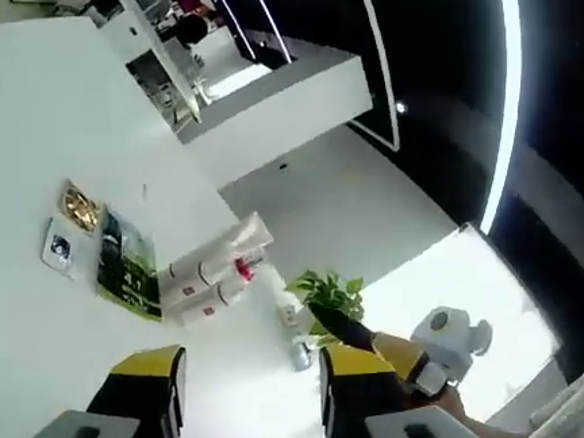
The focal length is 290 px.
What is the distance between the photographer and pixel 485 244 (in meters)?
2.457

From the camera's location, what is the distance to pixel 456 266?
2.430m

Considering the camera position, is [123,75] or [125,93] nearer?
[125,93]

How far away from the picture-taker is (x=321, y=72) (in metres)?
2.637

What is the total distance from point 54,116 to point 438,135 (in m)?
3.068

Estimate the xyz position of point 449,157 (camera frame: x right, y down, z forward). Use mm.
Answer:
(1677, -628, 2635)

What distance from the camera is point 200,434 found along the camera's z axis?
27.4cm

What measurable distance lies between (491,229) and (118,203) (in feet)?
9.042

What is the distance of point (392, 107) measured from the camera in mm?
2856

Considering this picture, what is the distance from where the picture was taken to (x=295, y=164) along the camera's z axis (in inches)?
148.54

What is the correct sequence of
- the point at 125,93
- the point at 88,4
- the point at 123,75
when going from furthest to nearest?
the point at 88,4, the point at 123,75, the point at 125,93

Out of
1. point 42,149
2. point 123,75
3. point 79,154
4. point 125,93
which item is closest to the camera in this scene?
point 42,149

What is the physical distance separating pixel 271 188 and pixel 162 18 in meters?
2.864

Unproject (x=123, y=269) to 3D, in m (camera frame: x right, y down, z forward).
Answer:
(-0.217, 0.067, 0.321)

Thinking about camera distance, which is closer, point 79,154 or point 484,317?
point 79,154

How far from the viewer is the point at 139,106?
2.428ft

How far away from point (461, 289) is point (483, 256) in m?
0.453

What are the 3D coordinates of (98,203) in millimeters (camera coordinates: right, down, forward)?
(-270, -22, 333)

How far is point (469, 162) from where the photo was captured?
2375mm

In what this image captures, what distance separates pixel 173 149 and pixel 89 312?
0.767 metres

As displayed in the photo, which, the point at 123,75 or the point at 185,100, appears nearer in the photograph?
the point at 123,75

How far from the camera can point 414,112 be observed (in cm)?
275.0

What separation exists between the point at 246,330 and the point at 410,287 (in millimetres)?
2191
